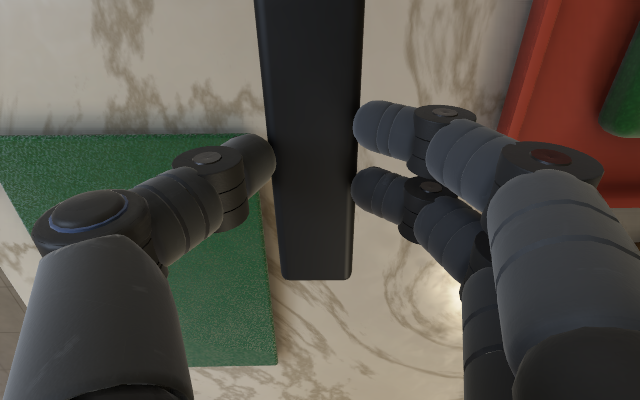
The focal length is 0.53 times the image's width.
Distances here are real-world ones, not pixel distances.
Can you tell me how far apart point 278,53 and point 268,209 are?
24.7 centimetres

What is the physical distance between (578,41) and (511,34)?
0.053 meters

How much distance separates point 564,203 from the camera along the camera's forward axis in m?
0.070

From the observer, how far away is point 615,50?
0.923ft

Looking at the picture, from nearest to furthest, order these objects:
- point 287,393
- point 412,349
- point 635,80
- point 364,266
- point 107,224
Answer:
1. point 107,224
2. point 635,80
3. point 364,266
4. point 412,349
5. point 287,393

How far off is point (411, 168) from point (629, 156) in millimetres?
333

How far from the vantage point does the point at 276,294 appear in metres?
0.432

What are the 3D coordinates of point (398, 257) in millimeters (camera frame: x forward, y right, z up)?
(403, 91, -67)

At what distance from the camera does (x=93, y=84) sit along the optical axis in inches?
11.55

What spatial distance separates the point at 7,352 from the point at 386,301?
2432 millimetres

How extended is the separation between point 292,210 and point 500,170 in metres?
0.098

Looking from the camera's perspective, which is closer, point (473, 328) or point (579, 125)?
point (473, 328)

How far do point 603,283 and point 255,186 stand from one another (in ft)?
0.358

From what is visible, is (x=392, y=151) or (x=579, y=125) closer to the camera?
(x=392, y=151)

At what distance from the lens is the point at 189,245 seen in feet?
0.358

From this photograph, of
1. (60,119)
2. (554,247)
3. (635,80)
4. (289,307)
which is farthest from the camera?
(289,307)

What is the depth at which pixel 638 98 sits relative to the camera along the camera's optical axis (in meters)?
0.268

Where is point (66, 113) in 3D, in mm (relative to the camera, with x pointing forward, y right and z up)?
(306, -223, 76)

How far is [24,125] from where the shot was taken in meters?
0.311

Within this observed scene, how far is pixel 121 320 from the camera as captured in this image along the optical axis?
63mm

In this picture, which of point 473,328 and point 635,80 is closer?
point 473,328

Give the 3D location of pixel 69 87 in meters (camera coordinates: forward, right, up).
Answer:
(0.294, -0.212, 0.095)

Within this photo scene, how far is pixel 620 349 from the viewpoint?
43 mm
